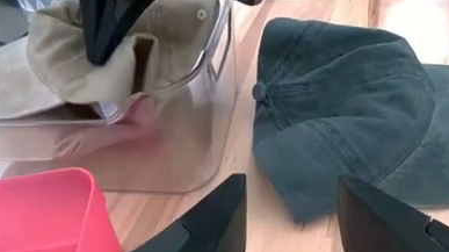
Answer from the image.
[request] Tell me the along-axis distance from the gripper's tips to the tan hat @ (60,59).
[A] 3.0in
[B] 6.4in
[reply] [B] 6.4in
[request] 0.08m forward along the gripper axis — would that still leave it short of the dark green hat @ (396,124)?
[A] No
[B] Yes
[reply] [B] Yes
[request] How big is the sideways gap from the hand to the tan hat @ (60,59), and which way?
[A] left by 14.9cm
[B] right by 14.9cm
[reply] [A] left by 14.9cm
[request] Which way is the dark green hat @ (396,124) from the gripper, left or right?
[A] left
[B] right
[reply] [B] right
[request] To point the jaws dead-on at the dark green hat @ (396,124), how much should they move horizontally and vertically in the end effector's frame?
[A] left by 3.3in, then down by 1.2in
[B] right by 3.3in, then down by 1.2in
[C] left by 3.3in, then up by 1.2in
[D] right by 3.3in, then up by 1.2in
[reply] [B] right by 3.3in, then down by 1.2in
